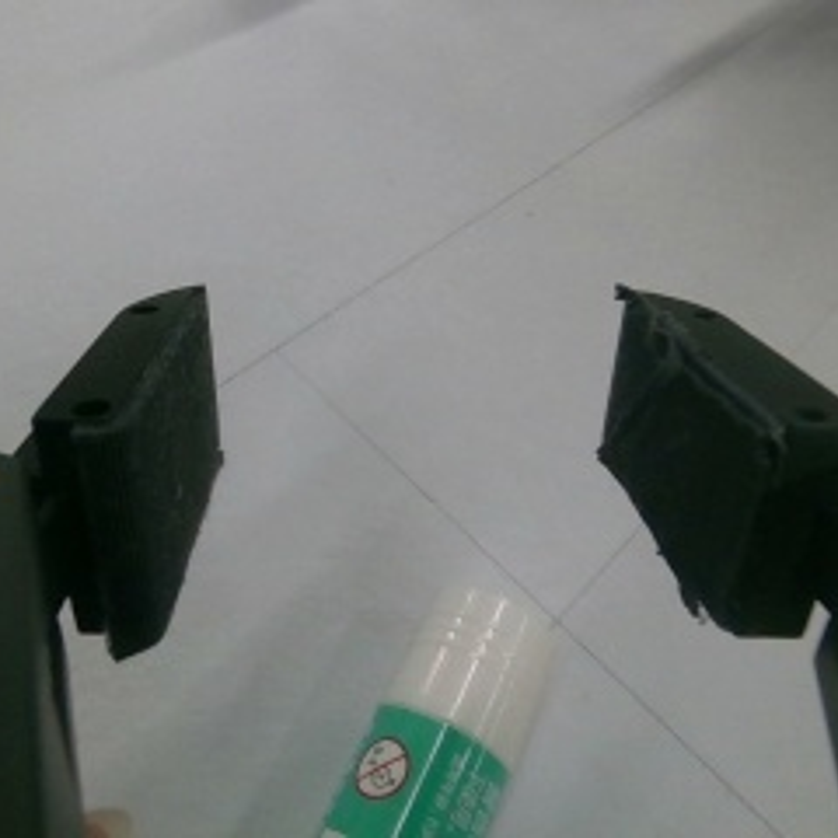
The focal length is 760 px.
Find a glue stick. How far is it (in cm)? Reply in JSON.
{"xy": [431, 766], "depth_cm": 12.0}
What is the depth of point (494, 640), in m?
0.134
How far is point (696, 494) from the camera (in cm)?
8.8
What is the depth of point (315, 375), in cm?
18.8
